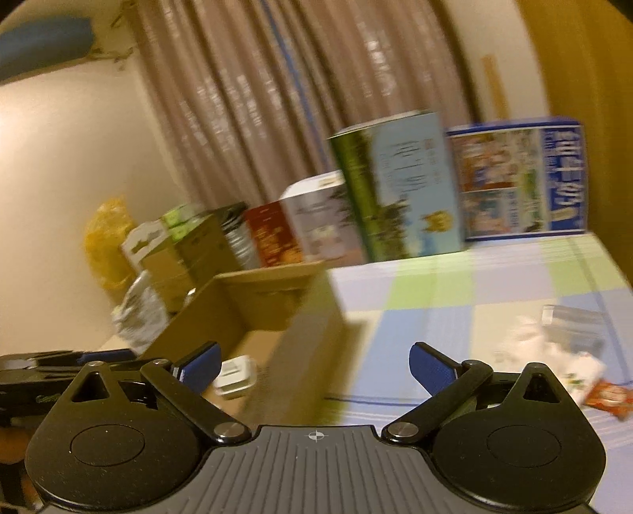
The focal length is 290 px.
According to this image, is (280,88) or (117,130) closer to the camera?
(280,88)

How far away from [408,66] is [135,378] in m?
1.486

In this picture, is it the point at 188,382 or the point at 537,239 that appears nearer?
the point at 188,382

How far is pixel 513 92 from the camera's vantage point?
1.821ft

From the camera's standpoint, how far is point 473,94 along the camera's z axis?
102.7cm

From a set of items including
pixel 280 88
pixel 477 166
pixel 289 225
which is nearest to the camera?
pixel 477 166

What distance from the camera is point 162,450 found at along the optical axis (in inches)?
1.79

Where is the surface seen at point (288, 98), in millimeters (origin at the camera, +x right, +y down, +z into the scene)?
(-134, -891, 1312)

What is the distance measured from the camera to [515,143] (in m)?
0.395

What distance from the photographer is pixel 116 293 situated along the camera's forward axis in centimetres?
138.2

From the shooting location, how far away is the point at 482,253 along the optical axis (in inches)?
19.50

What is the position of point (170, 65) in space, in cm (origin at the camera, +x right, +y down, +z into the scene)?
(-92.6, -133.1, 137.2)

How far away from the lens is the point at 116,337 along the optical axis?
1385mm

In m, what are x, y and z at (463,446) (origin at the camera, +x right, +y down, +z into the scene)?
(0.030, 0.036, 0.047)

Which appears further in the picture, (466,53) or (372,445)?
(466,53)

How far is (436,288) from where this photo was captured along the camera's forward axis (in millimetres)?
470

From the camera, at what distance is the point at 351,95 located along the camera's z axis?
3.995 feet

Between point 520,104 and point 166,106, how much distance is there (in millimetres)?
1950

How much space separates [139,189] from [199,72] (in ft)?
2.737

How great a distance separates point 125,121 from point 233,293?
1.819 metres

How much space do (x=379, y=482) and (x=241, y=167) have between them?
1.701 m

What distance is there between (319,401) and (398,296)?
0.758 feet

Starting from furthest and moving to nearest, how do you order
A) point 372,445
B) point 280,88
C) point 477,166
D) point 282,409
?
1. point 280,88
2. point 477,166
3. point 282,409
4. point 372,445
